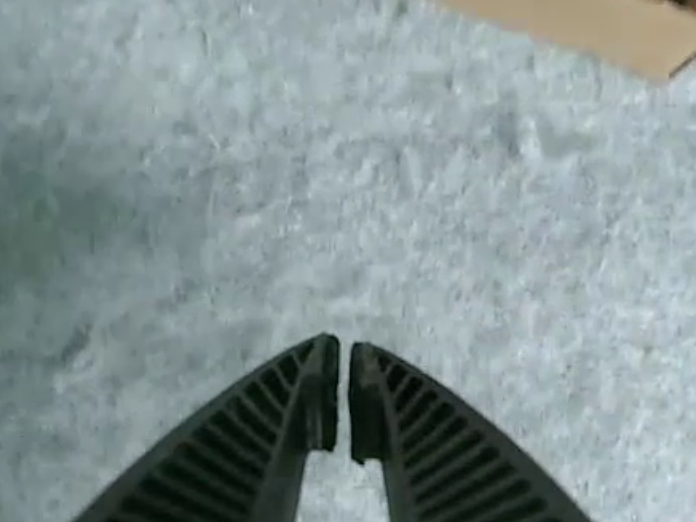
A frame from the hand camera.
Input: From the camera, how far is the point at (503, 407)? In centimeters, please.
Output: 23.7 cm
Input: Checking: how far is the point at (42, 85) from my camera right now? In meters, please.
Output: 0.256 m
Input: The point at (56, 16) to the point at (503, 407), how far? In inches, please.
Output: 8.1 in
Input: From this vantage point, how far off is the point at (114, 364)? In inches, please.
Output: 9.7 in
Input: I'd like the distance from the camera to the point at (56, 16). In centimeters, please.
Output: 25.7 cm
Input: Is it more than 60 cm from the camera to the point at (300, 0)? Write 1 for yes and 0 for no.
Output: 0
